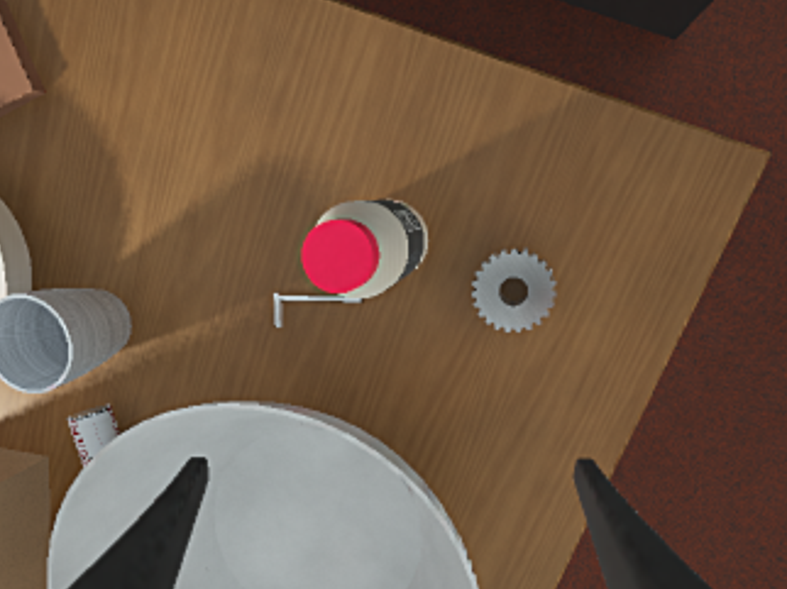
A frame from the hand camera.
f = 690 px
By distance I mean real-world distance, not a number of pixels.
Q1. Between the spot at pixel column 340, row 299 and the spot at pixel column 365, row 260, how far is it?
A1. About 11.6 cm

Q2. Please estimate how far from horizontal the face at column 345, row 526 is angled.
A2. About 0°

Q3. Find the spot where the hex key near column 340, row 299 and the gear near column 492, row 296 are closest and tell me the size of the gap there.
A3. About 6.3 cm

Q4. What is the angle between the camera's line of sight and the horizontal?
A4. About 76°

